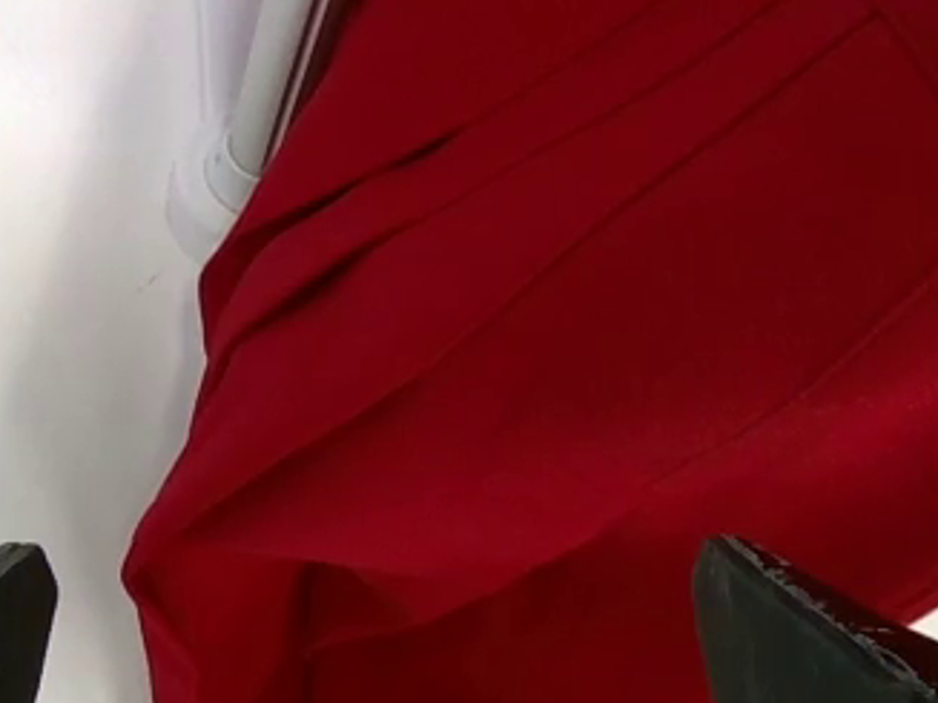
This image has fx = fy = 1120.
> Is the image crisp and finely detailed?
No, the image appears somewhat soft, with limited fine detail.
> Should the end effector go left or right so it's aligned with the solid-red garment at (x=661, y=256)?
Right.
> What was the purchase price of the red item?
The price of the red item cannot be determined from the photo.
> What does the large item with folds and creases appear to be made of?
It appears to be made of woven or knitted fabric.
